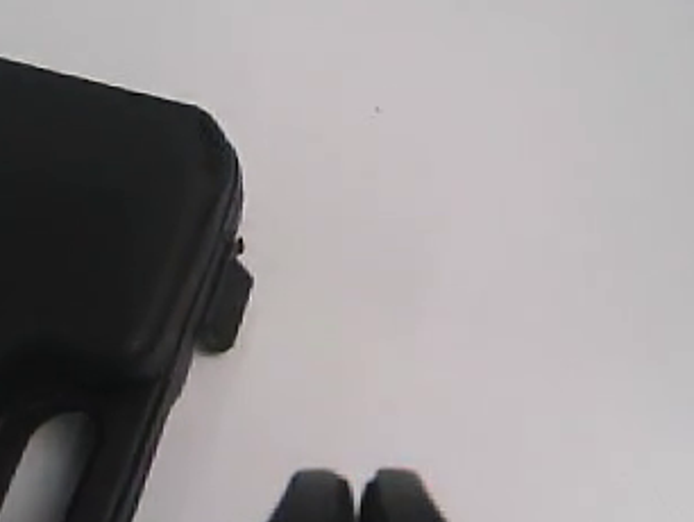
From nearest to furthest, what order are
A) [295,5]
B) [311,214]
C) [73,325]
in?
1. [73,325]
2. [311,214]
3. [295,5]

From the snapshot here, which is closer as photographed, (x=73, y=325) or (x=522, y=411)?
(x=73, y=325)

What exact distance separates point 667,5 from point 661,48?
19mm

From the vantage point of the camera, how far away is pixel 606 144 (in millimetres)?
389

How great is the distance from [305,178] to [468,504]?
122mm

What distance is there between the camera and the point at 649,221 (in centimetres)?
37.8

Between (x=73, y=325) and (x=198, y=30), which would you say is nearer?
(x=73, y=325)

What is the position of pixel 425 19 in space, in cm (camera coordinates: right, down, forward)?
(2.8, -8.7, 40.7)

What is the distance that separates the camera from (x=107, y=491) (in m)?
0.30

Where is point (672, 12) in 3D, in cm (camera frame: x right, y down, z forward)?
(11.8, -9.0, 41.1)

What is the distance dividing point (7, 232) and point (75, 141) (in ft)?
0.11

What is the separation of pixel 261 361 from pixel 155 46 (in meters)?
0.12

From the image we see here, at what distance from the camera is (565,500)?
0.34m

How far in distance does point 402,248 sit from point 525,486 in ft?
0.29

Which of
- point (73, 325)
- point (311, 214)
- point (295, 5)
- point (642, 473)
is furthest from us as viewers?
point (295, 5)

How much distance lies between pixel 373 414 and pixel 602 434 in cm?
7.2

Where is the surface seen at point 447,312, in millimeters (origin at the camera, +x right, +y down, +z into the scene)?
(33, 17, 363)

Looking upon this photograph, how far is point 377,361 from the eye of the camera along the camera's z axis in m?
0.36

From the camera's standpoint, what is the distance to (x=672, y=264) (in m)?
0.37

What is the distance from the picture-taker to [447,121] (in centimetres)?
39.1

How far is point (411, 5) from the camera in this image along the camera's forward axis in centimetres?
40.9

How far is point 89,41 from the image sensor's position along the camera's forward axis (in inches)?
15.70

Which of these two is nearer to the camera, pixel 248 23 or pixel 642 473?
pixel 642 473
